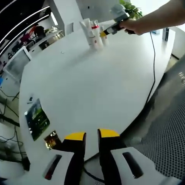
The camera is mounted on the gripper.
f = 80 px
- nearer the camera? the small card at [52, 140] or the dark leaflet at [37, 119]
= small card
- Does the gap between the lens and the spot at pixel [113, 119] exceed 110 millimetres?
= yes
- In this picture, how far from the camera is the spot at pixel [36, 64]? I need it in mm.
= 588
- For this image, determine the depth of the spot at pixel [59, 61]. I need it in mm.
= 440
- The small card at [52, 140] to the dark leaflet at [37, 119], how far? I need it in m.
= 0.115
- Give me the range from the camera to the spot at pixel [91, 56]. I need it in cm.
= 37.5
